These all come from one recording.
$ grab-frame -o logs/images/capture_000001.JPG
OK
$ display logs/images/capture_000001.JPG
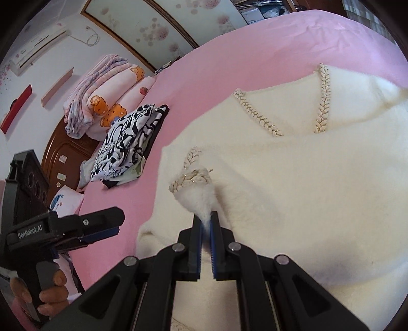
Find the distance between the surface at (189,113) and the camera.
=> From where the picture was taken, the surface at (189,113) is about 40.2 cm away.
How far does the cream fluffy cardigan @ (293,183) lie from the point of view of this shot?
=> The distance from the camera to the cream fluffy cardigan @ (293,183) is 15.6 cm.
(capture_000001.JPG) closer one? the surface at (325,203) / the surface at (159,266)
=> In the depth comparison of the surface at (325,203) and the surface at (159,266), the closer one is the surface at (159,266).
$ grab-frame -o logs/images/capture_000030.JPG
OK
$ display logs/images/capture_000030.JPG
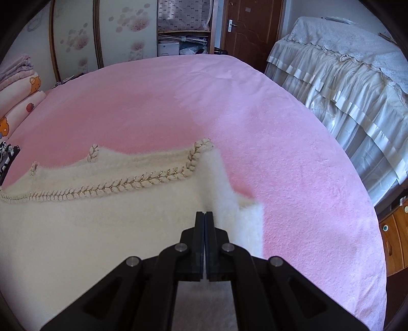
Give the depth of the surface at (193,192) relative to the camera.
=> Relative to the camera, the surface at (193,192) sits at a depth of 14.7 cm.
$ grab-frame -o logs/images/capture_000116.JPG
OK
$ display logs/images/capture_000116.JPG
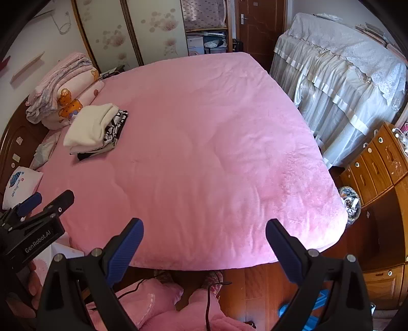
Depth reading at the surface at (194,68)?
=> The surface at (194,68) is at a depth of 107.7 cm.
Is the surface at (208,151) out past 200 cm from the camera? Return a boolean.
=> false
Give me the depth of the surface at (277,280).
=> The photo places the surface at (277,280) at a depth of 84.2 cm.
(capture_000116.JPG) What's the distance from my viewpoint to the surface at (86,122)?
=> The range from the camera to the surface at (86,122) is 65.4 cm.
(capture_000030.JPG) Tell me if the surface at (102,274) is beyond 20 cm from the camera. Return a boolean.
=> false
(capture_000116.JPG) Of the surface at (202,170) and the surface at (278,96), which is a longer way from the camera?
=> From the camera's viewpoint, the farther of the surface at (202,170) and the surface at (278,96) is the surface at (278,96).
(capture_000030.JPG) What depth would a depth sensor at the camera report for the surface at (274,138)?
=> Looking through the camera, the surface at (274,138) is about 24.1 cm away.
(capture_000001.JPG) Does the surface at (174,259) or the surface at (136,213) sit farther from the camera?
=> Of the two, the surface at (174,259) and the surface at (136,213), the farther is the surface at (136,213).
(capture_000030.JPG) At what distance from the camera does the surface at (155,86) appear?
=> Looking through the camera, the surface at (155,86) is about 40.0 cm away.
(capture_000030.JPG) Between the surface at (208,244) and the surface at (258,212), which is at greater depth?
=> Checking the surface at (208,244) against the surface at (258,212), the farther from the camera turns out to be the surface at (258,212).
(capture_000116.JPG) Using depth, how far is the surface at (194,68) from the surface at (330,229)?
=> From the surface at (194,68) to the surface at (330,229) it is 136.5 cm.
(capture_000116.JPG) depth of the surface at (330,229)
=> The surface at (330,229) appears at a camera distance of 42.2 cm.
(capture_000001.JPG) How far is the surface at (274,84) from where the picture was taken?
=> Along the camera's viewing axis, the surface at (274,84) is 25.6 cm out.
